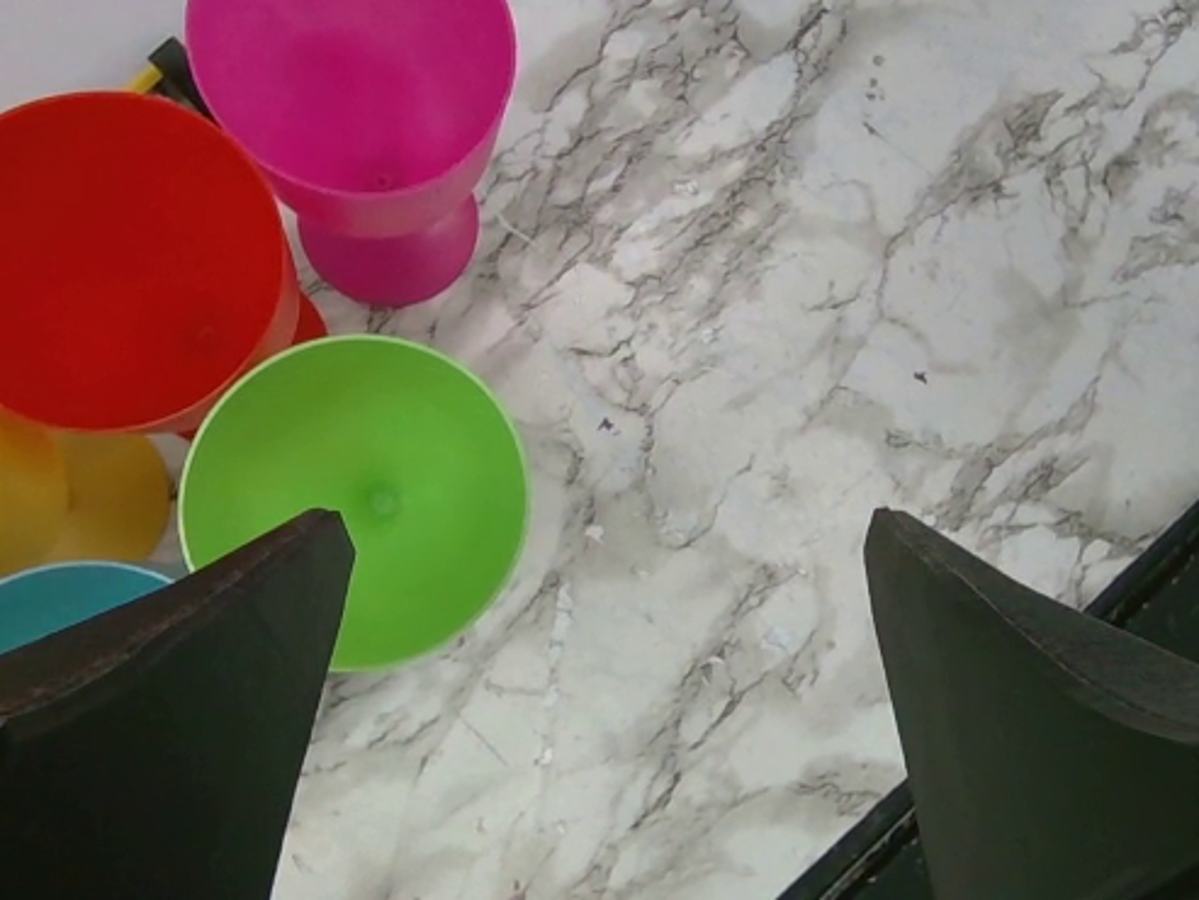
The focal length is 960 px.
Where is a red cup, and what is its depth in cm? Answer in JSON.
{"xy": [103, 276], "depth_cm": 27.5}
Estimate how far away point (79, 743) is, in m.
0.08
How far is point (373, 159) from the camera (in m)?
0.33
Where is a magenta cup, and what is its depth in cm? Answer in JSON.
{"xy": [353, 45], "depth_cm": 30.3}
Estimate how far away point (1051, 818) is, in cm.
8.4
